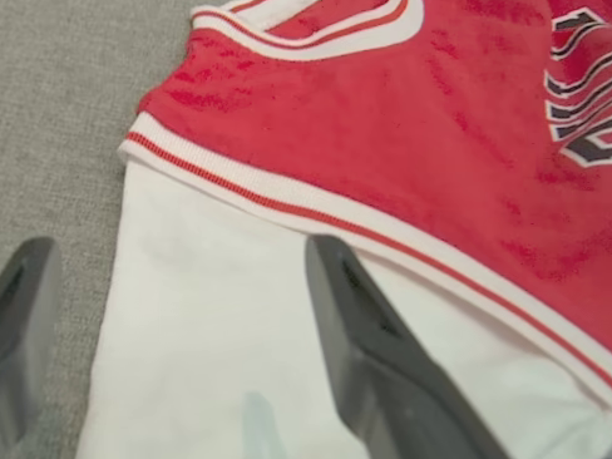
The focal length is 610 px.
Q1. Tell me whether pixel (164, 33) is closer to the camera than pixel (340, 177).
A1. no

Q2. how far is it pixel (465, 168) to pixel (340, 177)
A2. approx. 43 mm

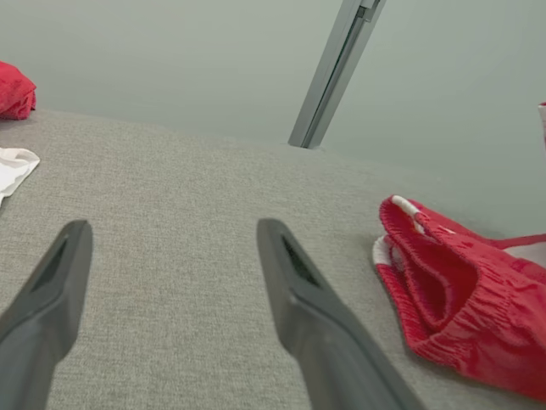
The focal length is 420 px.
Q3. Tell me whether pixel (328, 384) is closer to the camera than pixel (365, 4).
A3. yes

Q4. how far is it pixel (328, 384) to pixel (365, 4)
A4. approx. 721 mm

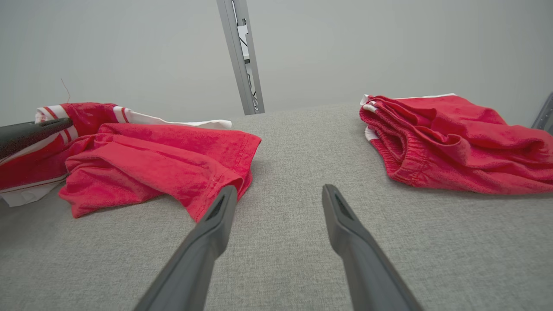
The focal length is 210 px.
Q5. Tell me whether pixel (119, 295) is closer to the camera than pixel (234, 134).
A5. yes

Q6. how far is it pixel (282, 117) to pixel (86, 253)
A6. approx. 298 mm

